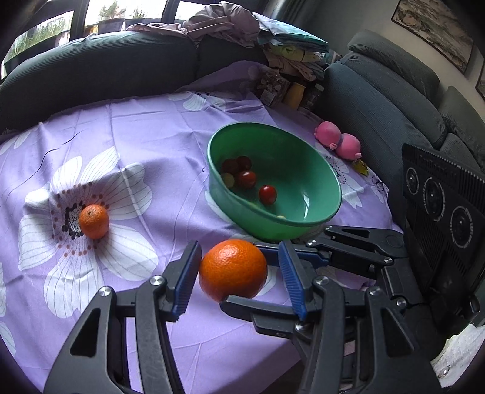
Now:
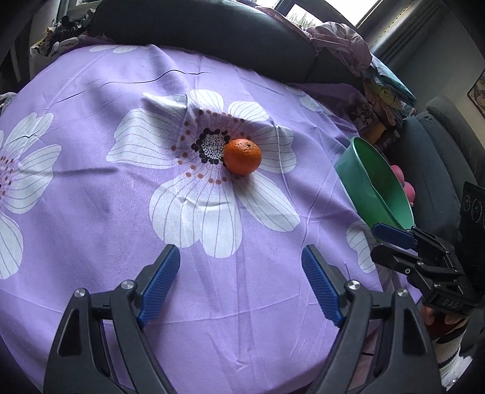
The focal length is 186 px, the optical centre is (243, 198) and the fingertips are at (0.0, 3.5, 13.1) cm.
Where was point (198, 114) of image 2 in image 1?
[57, 198]
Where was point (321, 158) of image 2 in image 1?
[180, 177]
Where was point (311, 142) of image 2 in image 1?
[167, 163]
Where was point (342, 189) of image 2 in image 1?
[206, 204]
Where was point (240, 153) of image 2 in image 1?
[84, 224]
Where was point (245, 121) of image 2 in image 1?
[92, 183]
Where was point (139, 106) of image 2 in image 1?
[23, 214]
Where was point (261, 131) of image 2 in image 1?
[109, 183]
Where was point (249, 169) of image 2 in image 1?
[97, 234]
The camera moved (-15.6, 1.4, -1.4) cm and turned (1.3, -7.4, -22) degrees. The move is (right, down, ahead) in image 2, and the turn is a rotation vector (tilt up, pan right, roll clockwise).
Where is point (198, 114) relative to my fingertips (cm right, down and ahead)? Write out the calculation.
Match in image 1: (57, 198)
Lens distortion: too large to triangulate
Depth by eye: about 19.8 cm
Right of the camera: about -5.3 cm
Down from the camera: about -9.9 cm
From the fingertips = (right, down, depth) - fingertips = (-5.3, -9.9, 19.8) - (0.0, 3.5, 13.1) = (-5.3, -13.4, 6.7) cm
If I closed now, would that point be between the fingertips? no
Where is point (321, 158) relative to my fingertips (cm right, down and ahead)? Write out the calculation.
Match in image 1: (180, 177)
Lens distortion: too large to triangulate
Depth by eye: about 26.1 cm
Right of the camera: about 12.0 cm
Down from the camera: about -6.0 cm
From the fingertips = (right, down, depth) - fingertips = (12.0, -6.0, 26.1) - (0.0, 3.5, 13.1) = (12.0, -9.5, 13.0) cm
If I closed now, would that point be between the fingertips? no
